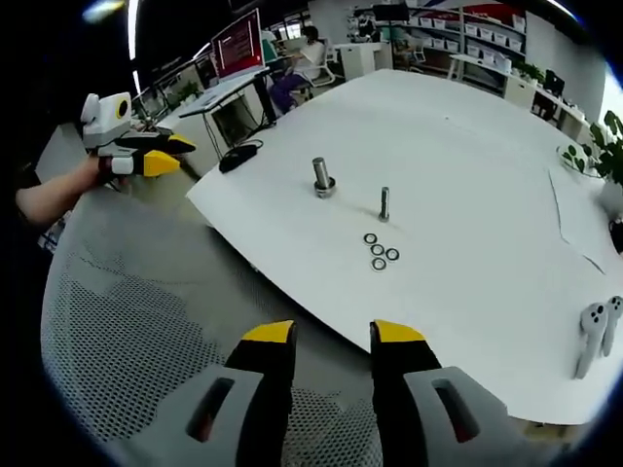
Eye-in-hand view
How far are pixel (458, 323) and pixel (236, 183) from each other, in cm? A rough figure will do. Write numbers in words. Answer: Forty-eight centimetres.
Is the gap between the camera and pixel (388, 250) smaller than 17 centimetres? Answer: No.
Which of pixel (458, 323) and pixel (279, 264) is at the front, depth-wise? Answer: Pixel (458, 323).
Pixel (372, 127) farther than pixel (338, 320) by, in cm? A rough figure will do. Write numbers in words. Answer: Twenty-two centimetres.
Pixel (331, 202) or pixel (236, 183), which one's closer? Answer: Pixel (331, 202).
